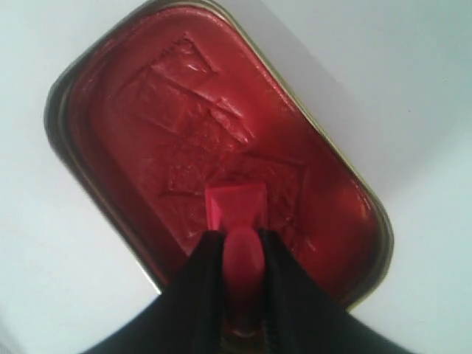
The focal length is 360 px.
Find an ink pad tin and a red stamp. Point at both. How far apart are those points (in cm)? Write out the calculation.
Ink pad tin: pixel (148, 133), depth: about 15.9 cm
Red stamp: pixel (236, 206), depth: about 11.3 cm
Difference in the image plane: about 4.6 cm
Depth difference = 15.9 - 11.3 = 4.6 cm
Straight-line distance = sqrt(difference in the image plane^2 + depth difference^2) = sqrt(4.6^2 + 4.6^2) = 6.5 cm
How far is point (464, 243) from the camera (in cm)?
17.4
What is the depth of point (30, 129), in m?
0.166
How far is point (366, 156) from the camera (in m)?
0.169
